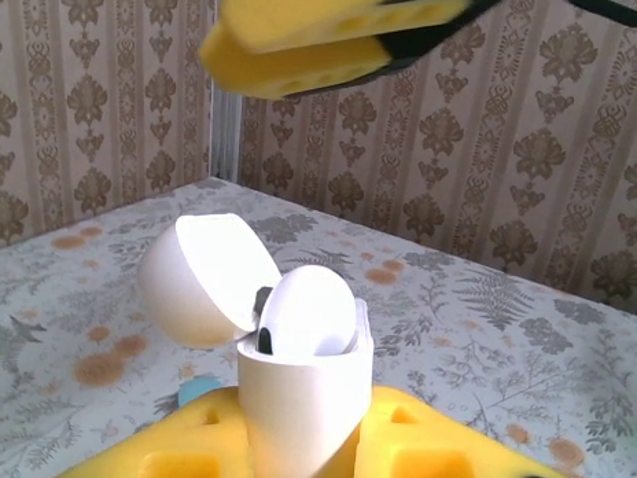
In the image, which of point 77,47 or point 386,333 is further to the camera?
point 77,47

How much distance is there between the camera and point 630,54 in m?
0.659

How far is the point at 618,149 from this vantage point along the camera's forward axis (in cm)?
69.8

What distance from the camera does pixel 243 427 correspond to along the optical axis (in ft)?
0.249

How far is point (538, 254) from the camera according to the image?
790 millimetres

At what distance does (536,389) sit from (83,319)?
45.8 centimetres

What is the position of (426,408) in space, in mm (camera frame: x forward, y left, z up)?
(82, -16, -25)

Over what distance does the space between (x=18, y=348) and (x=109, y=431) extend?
0.146 meters

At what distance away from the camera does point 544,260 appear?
2.592ft

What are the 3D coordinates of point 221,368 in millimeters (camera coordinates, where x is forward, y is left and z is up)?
(502, 91, -122)

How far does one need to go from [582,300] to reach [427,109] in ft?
1.118

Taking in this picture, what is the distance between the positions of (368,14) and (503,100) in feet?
2.251

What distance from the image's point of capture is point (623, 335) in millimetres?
645

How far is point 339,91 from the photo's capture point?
0.867 meters

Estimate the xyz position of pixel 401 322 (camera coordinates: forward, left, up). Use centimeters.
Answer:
(61.3, -9.3, -9.3)

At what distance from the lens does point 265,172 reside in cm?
100.0

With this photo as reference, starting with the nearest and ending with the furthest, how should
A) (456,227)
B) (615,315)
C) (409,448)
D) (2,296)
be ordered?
(409,448), (2,296), (615,315), (456,227)

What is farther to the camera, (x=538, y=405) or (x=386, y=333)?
(x=386, y=333)

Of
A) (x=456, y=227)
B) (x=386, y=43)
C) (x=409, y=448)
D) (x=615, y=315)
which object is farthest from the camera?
(x=456, y=227)

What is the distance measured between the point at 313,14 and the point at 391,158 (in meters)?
0.752

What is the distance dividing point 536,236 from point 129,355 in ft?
1.901

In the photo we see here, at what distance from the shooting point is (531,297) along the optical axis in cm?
70.2

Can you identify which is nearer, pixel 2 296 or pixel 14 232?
pixel 2 296
